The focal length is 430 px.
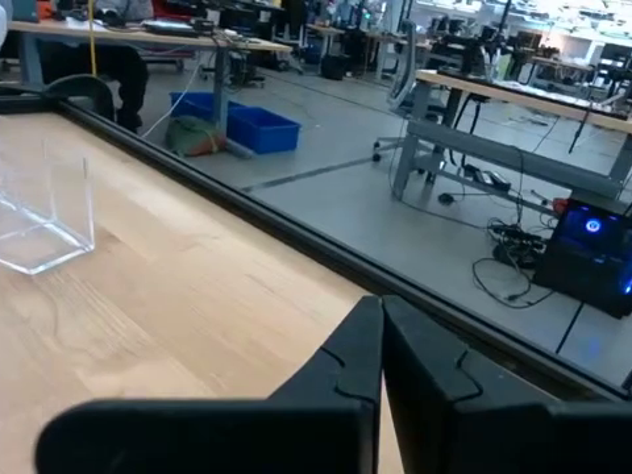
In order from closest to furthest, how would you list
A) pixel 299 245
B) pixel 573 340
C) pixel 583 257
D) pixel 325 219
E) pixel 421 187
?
pixel 299 245
pixel 573 340
pixel 583 257
pixel 325 219
pixel 421 187

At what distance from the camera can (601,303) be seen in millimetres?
1969

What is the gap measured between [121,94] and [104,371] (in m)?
2.876

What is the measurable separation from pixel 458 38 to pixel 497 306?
1.667m

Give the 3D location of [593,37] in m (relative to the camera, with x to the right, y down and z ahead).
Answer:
(2.457, -1.769, 3.628)

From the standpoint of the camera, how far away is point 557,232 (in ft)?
6.685

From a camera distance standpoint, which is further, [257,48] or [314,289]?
[257,48]

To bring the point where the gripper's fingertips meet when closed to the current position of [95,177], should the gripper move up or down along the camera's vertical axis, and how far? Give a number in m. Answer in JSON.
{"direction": "up", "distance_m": 0.084}

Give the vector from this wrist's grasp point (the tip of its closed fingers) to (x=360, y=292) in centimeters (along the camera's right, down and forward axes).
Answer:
(2.1, 2.7, 24.3)

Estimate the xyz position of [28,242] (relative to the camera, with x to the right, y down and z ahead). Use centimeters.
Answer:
(-22.7, 0.5, 34.5)

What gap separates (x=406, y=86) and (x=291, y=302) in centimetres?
325.2

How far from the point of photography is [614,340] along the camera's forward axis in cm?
176.3

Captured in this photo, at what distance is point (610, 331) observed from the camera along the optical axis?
1.820 meters

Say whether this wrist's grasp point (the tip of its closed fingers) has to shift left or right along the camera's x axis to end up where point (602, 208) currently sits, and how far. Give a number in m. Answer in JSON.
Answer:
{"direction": "right", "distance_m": 1.319}

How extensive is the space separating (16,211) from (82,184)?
75mm

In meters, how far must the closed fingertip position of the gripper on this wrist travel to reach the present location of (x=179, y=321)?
0.215

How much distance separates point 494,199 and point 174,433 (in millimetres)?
3372

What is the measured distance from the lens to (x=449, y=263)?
2157mm

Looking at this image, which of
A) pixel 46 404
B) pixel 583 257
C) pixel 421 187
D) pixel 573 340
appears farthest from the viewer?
pixel 421 187

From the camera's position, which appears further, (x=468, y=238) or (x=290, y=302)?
(x=468, y=238)

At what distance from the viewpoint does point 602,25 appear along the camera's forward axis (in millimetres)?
3579

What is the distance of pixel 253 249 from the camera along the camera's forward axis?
0.386 m

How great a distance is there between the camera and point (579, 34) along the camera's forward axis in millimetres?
3668

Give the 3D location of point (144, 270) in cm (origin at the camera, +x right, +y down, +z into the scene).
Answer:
(-13.3, 2.6, 33.5)

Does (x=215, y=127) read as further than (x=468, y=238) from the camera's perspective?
Yes

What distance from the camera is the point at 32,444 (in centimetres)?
20.4

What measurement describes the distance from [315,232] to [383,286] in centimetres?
8.7
